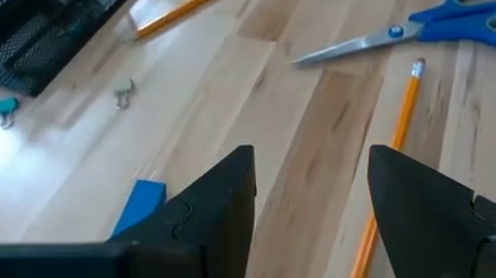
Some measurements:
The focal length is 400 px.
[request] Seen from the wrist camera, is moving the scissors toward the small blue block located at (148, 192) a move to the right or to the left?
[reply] Left.
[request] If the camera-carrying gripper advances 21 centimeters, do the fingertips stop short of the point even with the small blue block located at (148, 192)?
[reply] No.
